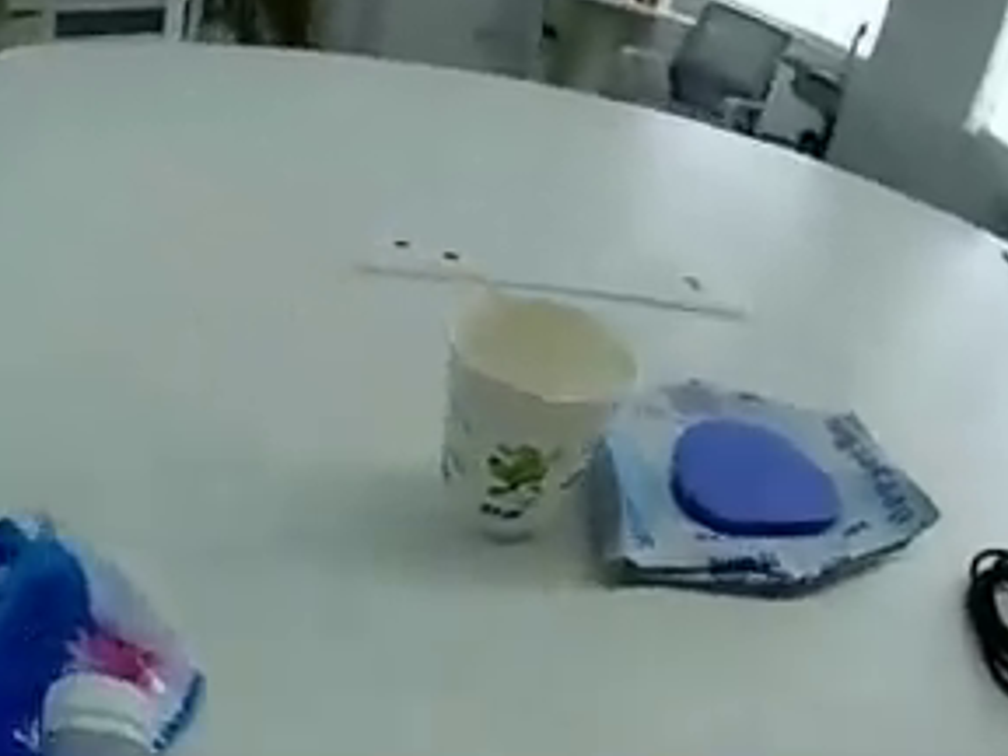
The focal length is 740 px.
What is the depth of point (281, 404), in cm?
34.7
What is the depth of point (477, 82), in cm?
87.5
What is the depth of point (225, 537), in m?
0.284
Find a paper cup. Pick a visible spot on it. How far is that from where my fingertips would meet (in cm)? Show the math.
Where the fingertips would meet: at (386, 747), depth ≈ 12.4 cm
Paper cup: at (526, 453), depth ≈ 26.8 cm
Ahead = object depth - fingertip depth = 26.8 - 12.4 = 14.4 cm
Right of the fingertips ≈ 4.9 cm
Down from the fingertips ≈ -5.4 cm
Straight-line distance = sqrt(ahead^2 + right^2 + down^2) = sqrt(14.4^2 + 4.9^2 + (-5.4)^2) = 16.1 cm
